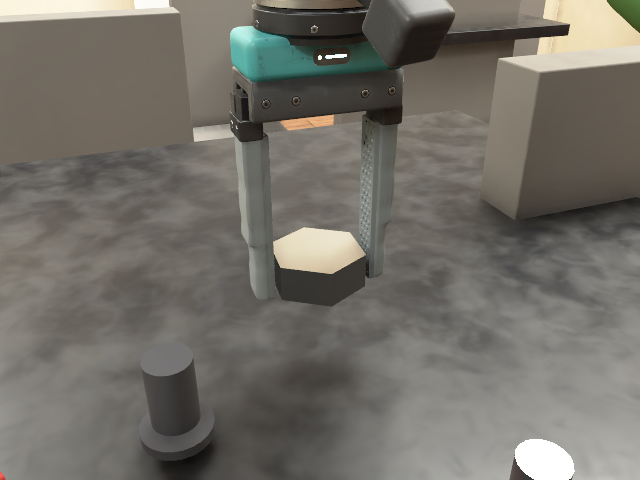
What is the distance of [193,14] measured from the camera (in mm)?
1598

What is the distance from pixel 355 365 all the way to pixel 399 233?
0.623 feet

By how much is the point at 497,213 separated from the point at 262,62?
372 mm

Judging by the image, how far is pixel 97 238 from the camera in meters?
0.544

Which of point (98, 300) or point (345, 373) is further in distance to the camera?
point (98, 300)

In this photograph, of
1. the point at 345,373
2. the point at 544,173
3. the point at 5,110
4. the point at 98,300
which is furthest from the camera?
the point at 5,110

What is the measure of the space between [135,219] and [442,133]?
426mm

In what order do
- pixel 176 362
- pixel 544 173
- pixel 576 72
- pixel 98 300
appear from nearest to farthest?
pixel 176 362
pixel 98 300
pixel 576 72
pixel 544 173

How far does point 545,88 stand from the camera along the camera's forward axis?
0.517 metres

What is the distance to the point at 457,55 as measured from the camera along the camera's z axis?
157.1 cm

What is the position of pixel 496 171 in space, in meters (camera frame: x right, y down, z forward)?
(0.172, -0.067, 0.587)

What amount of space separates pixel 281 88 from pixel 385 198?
9.7cm

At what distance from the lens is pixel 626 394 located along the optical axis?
0.365 metres

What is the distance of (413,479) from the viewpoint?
1.018ft

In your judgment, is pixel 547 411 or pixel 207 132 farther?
pixel 207 132

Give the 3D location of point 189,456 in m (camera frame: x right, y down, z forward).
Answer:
(-0.067, 0.112, 0.311)

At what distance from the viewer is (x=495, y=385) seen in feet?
1.221

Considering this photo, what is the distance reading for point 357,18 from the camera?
273 millimetres

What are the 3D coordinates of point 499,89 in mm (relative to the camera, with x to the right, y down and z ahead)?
(167, -140, 561)

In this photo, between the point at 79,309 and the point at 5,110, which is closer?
the point at 79,309

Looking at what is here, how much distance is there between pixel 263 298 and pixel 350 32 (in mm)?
157

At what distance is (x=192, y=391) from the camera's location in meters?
0.307

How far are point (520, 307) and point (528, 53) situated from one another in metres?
1.809
